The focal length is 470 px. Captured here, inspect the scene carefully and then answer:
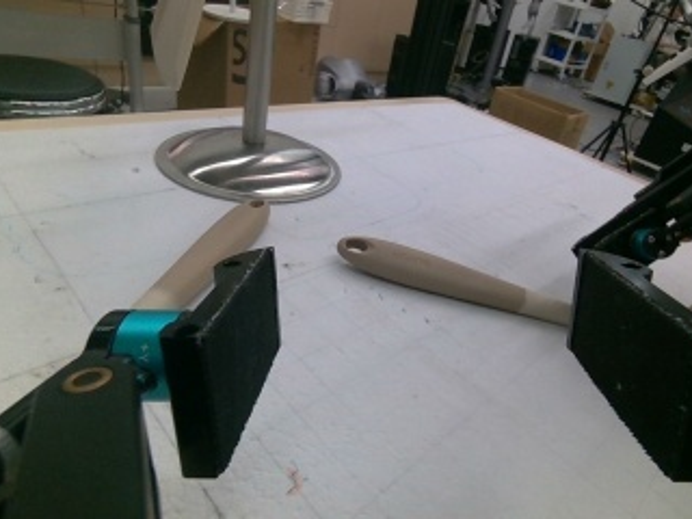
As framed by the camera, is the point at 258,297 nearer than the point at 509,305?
Yes

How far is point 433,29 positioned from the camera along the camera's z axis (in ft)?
6.28

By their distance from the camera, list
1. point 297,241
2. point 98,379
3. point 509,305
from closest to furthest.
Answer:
point 98,379 → point 509,305 → point 297,241

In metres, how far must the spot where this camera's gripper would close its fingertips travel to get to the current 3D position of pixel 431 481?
0.11

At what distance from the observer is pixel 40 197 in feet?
1.00

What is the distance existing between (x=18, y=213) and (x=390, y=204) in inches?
9.70

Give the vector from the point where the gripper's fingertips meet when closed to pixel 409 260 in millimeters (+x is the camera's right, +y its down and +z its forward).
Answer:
(21, -7, 168)

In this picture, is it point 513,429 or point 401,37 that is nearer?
point 513,429

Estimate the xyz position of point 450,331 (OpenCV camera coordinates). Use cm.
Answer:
(5.9, 4.0, 25.9)

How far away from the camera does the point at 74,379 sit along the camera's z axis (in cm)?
6.8

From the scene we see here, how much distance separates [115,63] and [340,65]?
108.0cm

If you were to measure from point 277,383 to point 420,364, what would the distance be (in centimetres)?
7.2

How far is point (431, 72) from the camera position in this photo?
6.599 ft

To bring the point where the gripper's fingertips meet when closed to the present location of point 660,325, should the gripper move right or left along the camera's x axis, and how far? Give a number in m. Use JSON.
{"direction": "right", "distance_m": 0.033}

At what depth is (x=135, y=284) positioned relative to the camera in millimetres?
251

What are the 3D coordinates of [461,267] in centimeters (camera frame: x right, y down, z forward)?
(7.1, 0.5, 28.4)

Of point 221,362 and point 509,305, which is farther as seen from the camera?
point 509,305

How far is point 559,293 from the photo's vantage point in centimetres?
31.1

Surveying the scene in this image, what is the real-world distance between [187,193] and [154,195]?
0.02 metres

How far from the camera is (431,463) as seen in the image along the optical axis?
0.19 m

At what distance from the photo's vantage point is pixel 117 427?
0.189 ft

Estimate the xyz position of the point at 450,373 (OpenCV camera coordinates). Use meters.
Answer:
(0.053, 0.057, 0.233)

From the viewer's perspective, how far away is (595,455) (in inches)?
7.98

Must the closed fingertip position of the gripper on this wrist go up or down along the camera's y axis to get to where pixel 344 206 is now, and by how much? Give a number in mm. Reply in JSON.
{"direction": "up", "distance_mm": 48}

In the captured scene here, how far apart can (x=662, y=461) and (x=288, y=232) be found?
0.27m

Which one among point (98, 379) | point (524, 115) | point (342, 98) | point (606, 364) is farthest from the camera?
point (342, 98)

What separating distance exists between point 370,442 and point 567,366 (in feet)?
0.41
